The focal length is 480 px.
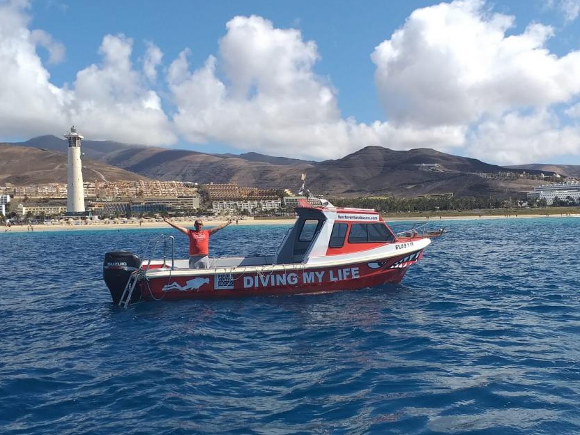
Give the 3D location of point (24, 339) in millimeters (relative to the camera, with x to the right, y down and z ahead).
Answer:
(-6881, 3151, 12339)

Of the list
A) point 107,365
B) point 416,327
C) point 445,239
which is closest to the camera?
point 107,365

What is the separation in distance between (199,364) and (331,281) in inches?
306

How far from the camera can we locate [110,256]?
15.3 m

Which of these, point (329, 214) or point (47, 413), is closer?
point (47, 413)

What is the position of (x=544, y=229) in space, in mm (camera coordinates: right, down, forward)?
(36396, 1764, 68180)

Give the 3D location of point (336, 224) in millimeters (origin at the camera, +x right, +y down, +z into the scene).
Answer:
(1712, 250, 17624)

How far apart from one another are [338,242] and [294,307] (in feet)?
11.4

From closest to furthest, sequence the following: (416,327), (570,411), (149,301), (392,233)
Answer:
(570,411) → (416,327) → (149,301) → (392,233)

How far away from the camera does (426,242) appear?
1878 centimetres

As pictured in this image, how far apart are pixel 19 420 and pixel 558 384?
918 centimetres

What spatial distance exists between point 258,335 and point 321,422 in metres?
4.97

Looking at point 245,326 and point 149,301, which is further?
point 149,301

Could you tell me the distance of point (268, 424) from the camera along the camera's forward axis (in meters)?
7.21

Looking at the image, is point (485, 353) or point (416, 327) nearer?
point (485, 353)

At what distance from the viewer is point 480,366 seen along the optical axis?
31.5ft

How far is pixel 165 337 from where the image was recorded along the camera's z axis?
12.0m

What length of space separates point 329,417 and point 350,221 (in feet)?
35.9

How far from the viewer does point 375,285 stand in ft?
59.1

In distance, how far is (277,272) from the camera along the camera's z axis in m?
16.5

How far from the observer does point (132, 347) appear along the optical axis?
11.3 m

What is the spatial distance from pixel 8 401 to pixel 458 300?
13127 millimetres

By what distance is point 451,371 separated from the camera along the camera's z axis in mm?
9293
